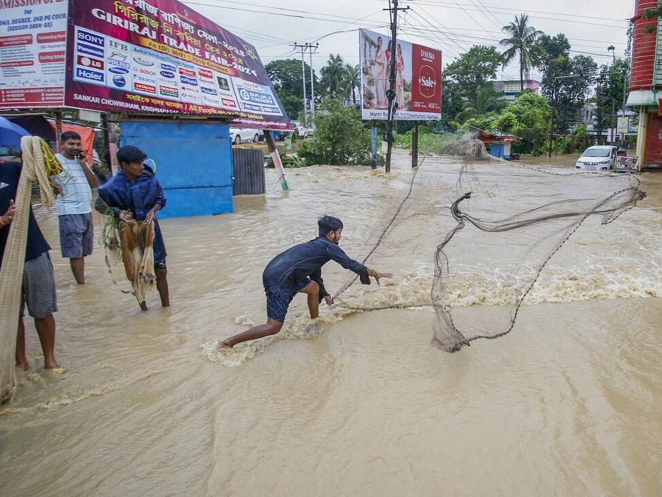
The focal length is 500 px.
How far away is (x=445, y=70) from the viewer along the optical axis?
45.1 m

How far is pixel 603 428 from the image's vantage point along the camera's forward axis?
307cm

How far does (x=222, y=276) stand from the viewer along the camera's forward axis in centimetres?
647

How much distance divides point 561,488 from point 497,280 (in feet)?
12.0

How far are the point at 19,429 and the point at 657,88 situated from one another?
24.6 metres

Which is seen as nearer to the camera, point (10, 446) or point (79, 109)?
point (10, 446)

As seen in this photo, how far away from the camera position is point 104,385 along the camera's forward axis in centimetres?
367

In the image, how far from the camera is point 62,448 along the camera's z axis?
298 cm

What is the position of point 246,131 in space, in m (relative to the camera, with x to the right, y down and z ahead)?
(-4.85, -6.75, 29.25)

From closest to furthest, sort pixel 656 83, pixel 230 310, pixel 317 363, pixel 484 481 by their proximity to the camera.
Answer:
pixel 484 481, pixel 317 363, pixel 230 310, pixel 656 83

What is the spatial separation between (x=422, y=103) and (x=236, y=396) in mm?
22905

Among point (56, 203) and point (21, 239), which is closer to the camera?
point (21, 239)

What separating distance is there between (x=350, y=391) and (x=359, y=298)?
75.5 inches

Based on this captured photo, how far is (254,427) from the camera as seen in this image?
318 cm

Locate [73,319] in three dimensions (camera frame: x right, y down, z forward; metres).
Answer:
(-2.46, 0.68, 4.94)

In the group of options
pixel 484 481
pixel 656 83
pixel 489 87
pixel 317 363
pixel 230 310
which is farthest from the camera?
pixel 489 87

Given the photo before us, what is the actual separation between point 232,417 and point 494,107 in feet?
134

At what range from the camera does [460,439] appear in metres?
2.99

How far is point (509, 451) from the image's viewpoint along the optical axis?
9.45 ft

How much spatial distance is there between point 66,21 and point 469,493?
1040cm

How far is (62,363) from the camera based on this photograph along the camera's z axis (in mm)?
3957

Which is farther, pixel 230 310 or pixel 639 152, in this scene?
pixel 639 152

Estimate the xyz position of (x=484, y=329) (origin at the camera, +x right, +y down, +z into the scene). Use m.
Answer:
(1.40, 0.74, 4.52)
